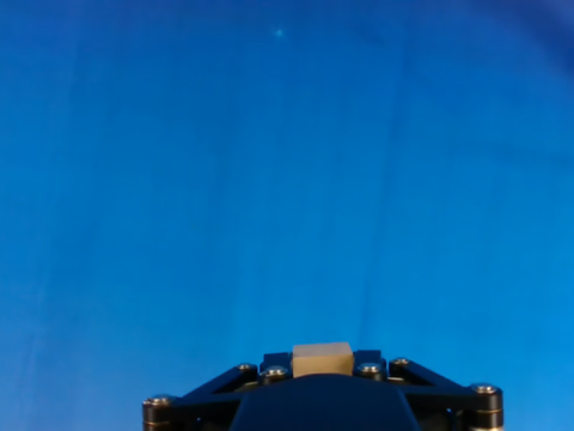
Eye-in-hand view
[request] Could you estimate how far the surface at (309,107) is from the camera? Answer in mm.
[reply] I'd say 389 mm.
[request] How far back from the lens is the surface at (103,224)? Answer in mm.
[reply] I'd estimate 388 mm.
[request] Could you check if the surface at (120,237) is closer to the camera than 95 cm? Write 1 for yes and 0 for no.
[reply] 1
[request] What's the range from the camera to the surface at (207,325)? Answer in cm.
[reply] It's 38.7 cm away.
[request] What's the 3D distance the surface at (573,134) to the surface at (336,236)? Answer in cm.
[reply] Looks like 19.1 cm.
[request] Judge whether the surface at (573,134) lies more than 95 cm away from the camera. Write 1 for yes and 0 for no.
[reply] 0
